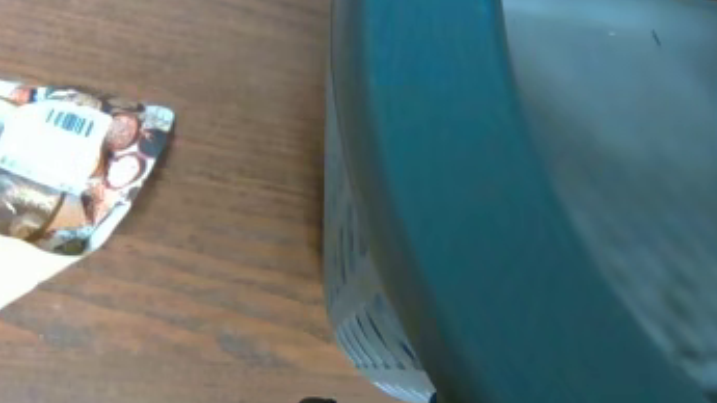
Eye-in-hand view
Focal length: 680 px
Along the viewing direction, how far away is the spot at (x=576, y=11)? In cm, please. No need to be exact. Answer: 40 cm
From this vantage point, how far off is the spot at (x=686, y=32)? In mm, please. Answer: 411 mm
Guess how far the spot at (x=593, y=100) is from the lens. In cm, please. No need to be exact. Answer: 38 cm
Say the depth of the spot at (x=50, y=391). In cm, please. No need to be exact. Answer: 30 cm
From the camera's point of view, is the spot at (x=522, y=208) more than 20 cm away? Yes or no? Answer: No
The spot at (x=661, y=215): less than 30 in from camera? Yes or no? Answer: Yes
